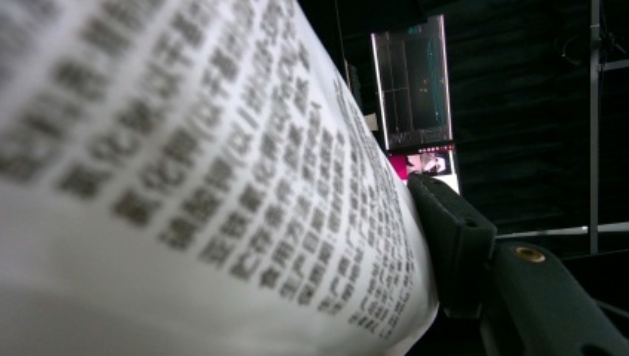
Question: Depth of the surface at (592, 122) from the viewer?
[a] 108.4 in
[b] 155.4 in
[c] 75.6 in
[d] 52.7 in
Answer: a

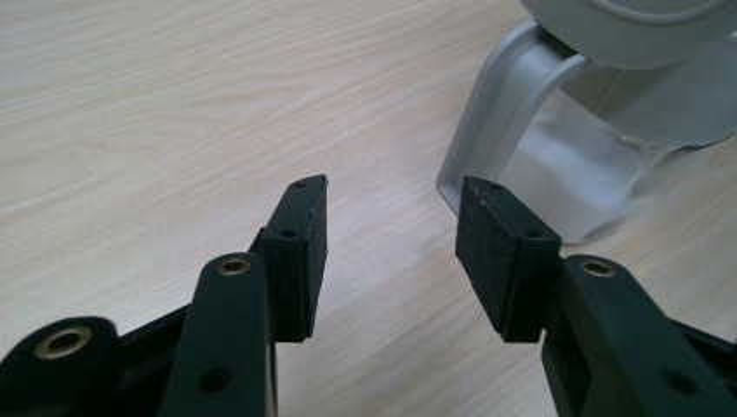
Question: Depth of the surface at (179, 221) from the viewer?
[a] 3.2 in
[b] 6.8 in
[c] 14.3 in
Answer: b

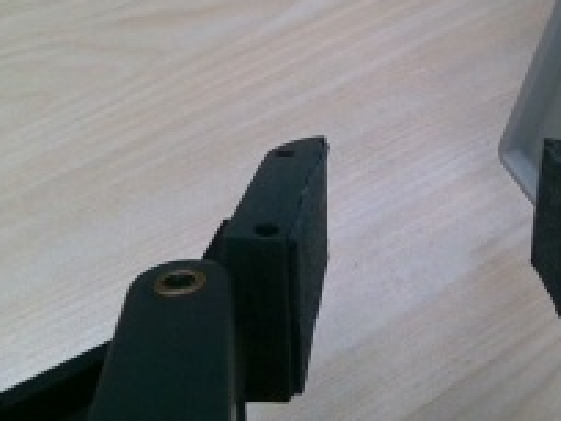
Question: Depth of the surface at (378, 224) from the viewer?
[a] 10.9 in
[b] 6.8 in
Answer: b

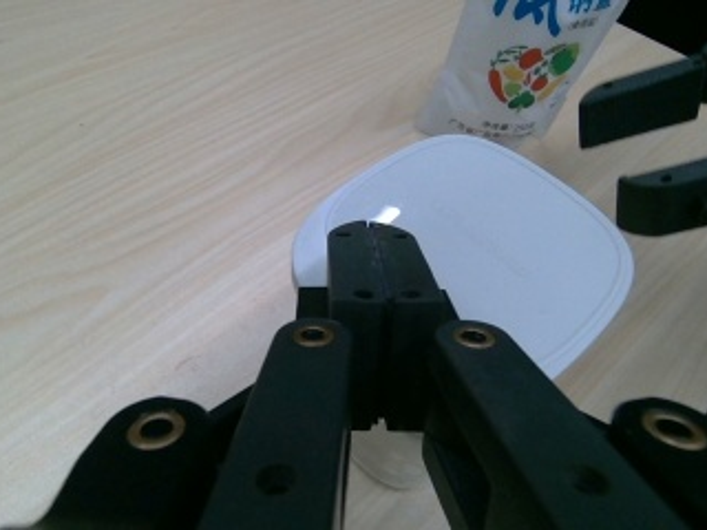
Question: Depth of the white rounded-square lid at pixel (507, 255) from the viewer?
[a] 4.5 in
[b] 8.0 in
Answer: a

